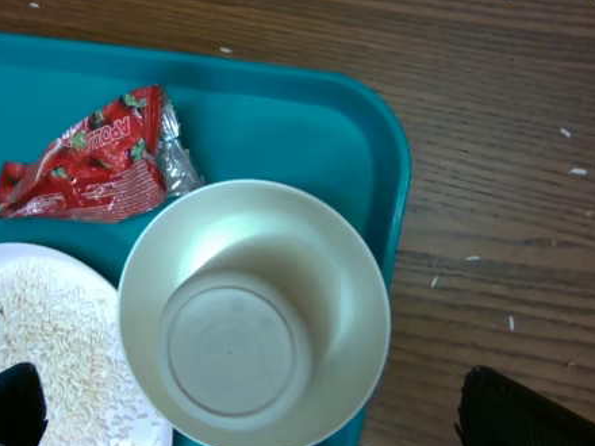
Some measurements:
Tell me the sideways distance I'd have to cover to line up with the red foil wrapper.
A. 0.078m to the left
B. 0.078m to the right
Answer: A
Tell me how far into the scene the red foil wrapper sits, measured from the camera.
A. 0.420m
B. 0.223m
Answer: B
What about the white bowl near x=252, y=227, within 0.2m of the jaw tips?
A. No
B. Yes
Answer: B
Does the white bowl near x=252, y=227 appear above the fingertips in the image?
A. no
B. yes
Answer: B
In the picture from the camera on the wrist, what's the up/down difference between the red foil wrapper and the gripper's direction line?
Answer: 0.003m up
